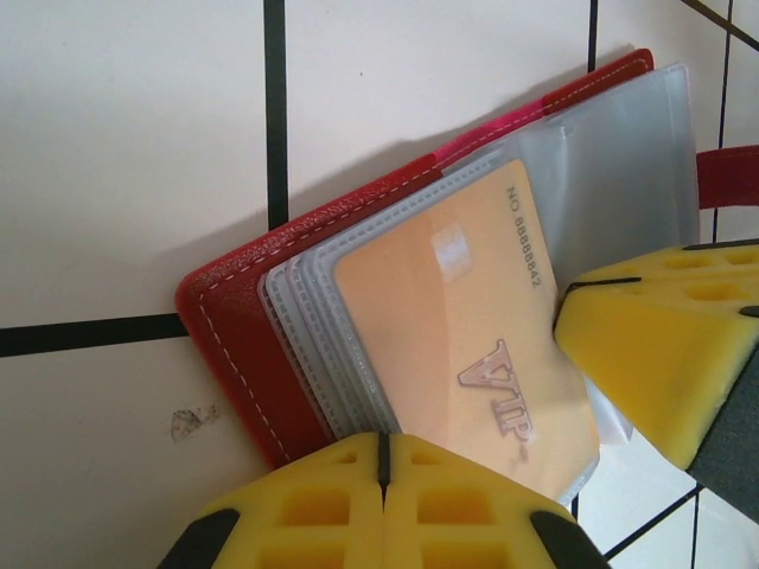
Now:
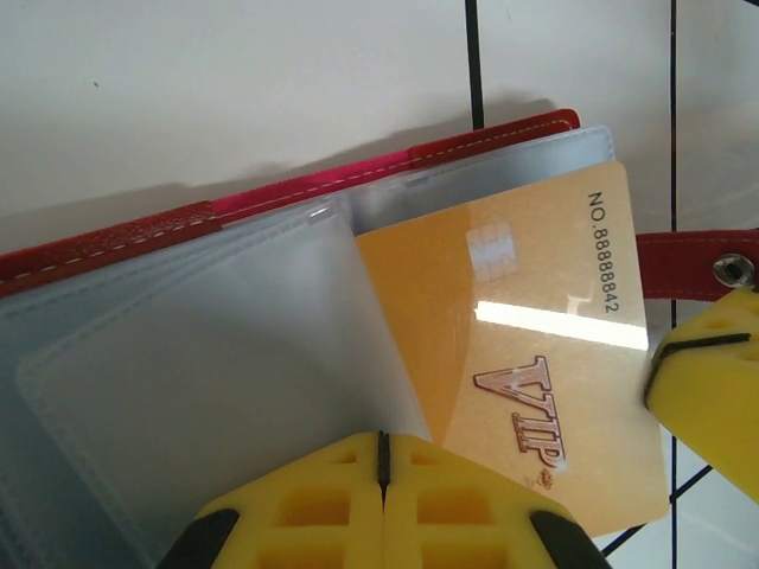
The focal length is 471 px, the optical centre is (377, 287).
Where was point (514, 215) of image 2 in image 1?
moved
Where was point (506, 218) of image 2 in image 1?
moved
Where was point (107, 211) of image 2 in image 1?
[357, 175]
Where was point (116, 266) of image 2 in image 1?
[381, 215]
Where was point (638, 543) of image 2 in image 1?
[669, 528]
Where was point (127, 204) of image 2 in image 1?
[369, 171]
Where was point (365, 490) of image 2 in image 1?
on the gripper
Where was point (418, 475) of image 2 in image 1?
on the gripper
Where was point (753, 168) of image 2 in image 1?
out of view
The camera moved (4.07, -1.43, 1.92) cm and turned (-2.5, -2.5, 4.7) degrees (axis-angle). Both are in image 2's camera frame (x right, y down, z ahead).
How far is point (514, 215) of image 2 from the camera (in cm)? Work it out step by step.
Match in image 1: it moved, so can't triangulate
Depth by eye: about 8.9 cm
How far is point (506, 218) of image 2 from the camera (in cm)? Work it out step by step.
Match in image 1: it moved, so can't triangulate
Depth by eye: about 8.9 cm
